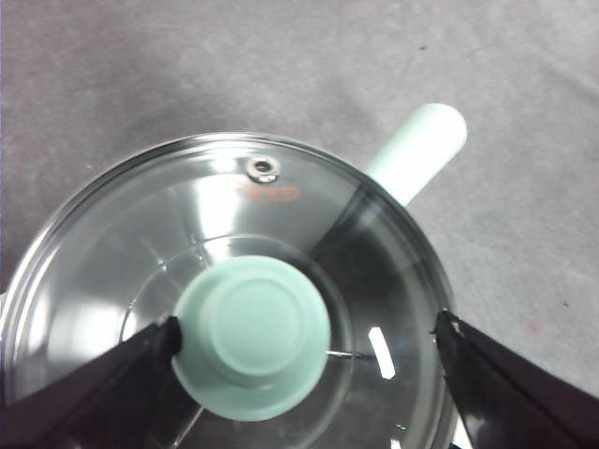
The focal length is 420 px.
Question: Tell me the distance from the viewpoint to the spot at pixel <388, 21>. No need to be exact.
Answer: Roughly 40 cm

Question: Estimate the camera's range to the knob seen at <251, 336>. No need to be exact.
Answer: Roughly 11 cm

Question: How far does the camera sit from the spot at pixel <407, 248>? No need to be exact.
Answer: Roughly 17 cm

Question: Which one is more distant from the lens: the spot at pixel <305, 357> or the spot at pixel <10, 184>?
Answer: The spot at pixel <10, 184>

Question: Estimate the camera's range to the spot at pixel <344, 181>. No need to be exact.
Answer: Roughly 17 cm

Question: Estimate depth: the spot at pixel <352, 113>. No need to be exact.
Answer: Roughly 36 cm

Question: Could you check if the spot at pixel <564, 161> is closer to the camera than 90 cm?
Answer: Yep

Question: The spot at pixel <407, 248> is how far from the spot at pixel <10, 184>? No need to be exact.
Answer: Roughly 27 cm

